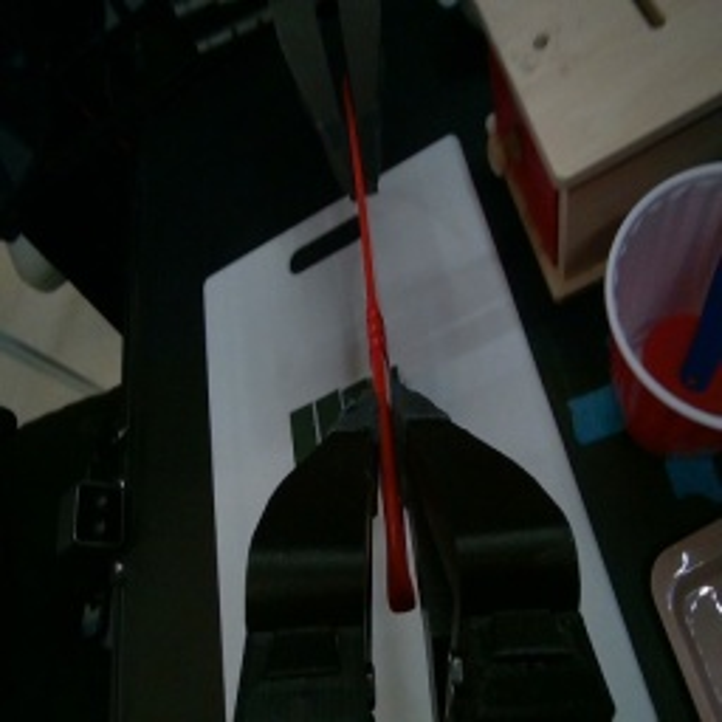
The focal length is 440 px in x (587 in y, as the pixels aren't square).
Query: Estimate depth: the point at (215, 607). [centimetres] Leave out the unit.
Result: 36.2
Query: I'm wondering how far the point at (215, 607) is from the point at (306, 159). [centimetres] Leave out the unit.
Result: 35.4
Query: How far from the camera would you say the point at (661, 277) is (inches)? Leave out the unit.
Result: 10.3
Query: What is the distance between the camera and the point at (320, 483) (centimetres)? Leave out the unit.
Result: 8.9
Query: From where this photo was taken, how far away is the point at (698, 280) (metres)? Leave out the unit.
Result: 0.258
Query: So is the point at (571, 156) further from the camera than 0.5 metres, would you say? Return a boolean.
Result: False
